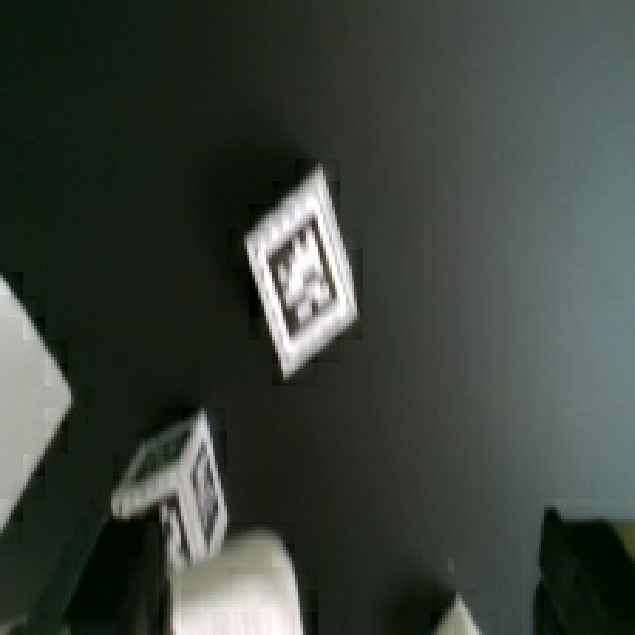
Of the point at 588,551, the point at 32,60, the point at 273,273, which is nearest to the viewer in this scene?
the point at 588,551

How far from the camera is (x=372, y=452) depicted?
7.93 inches

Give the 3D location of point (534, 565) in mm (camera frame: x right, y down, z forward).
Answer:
(97, 65, 206)

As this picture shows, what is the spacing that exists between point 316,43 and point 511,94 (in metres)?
0.080

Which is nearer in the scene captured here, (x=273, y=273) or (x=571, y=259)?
(x=273, y=273)

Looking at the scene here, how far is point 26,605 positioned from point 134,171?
0.132 meters

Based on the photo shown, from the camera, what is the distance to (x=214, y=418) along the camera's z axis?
0.201 metres

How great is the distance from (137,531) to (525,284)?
166 mm

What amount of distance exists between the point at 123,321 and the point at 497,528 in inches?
6.90

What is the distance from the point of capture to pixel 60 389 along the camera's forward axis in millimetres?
201

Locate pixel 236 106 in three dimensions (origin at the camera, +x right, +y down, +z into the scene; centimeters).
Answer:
(-3.5, -4.8, 18.4)

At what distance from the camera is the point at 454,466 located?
0.660 ft

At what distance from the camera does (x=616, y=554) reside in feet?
0.234

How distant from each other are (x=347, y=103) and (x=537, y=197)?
0.268 feet

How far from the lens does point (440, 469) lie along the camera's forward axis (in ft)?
0.662

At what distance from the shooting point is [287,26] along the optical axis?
0.180 metres

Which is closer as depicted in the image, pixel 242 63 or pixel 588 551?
pixel 588 551

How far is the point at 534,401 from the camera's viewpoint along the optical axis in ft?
0.645

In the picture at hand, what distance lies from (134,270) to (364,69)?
0.109 metres

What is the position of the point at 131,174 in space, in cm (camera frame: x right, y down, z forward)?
(-8.0, -3.3, 18.9)

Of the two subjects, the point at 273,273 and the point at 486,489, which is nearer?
the point at 273,273

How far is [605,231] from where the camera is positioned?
0.187 m

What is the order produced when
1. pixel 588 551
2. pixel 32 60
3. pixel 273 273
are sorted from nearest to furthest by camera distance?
pixel 588 551
pixel 273 273
pixel 32 60
